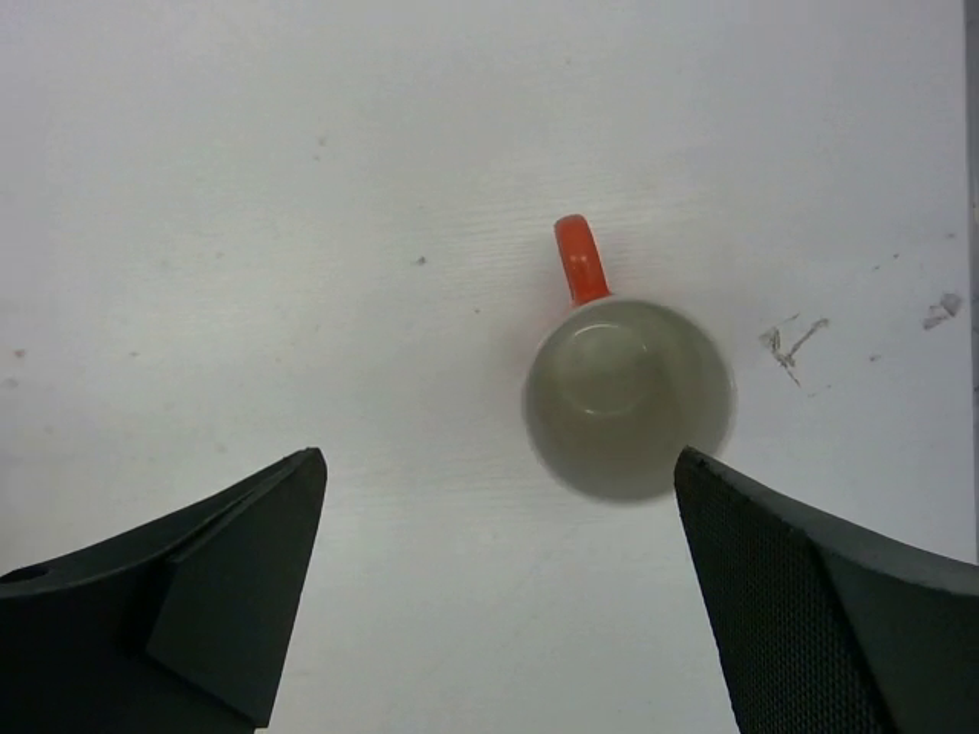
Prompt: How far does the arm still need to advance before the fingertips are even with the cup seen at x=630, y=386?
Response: about 0.11 m

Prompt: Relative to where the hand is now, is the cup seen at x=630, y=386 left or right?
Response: right

